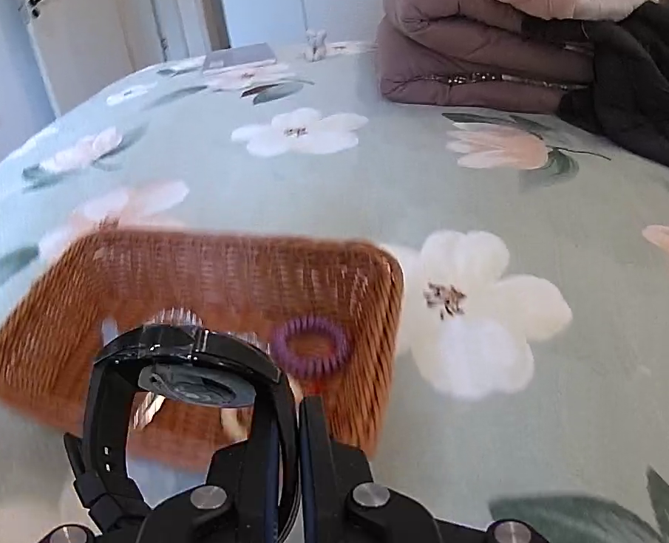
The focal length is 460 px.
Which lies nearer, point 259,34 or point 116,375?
point 116,375

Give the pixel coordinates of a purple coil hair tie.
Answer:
[310,347]

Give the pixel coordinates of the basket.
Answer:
(209, 266)

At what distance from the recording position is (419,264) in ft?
1.290

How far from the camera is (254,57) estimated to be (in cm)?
104.4

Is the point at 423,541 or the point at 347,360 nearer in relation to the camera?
the point at 423,541

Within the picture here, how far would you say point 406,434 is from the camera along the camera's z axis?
26.9 cm

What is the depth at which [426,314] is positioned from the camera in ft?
1.136

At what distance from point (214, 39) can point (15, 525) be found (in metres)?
3.791

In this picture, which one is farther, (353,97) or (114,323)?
(353,97)

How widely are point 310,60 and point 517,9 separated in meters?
0.553

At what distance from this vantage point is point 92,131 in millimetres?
775

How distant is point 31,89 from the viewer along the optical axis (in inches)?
69.07

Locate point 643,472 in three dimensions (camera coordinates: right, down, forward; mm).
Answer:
(204, 124, 223)

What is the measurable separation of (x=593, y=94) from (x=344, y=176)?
1.450 feet

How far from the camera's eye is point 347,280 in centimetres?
32.2

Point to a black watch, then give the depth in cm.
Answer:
(180, 373), 10.8 cm

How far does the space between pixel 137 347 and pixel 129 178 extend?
55.0cm

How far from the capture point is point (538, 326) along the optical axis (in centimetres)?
32.7

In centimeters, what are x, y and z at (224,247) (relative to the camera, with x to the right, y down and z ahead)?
(-8.3, -1.8, 33.8)
